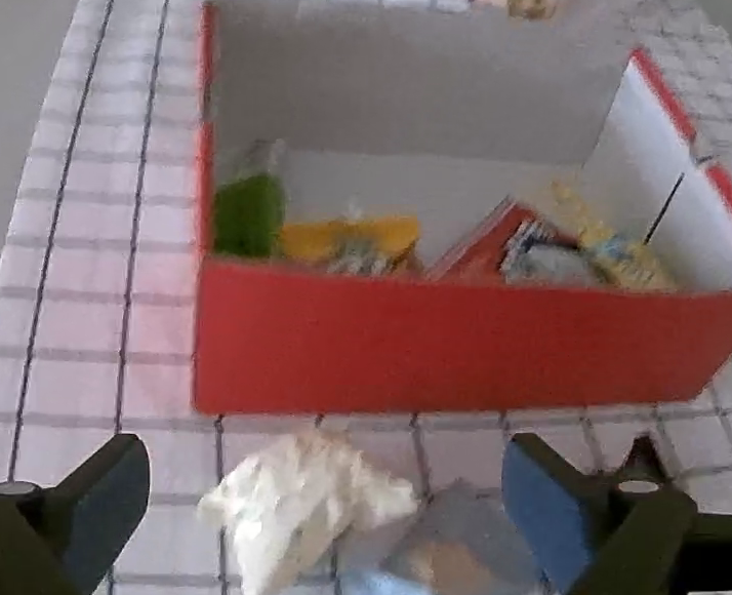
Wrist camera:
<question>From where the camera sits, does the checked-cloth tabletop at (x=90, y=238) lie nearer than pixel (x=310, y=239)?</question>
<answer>No.</answer>
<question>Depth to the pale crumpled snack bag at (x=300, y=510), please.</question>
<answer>11.5 inches.</answer>
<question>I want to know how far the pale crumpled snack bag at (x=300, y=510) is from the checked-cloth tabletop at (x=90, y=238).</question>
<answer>8.5 inches.</answer>
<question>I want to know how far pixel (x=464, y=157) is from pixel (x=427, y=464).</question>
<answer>9.5 inches.</answer>
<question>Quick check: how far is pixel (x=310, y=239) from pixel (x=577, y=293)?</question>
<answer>4.4 inches.</answer>
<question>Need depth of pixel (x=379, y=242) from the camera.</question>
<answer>12.5 inches.</answer>
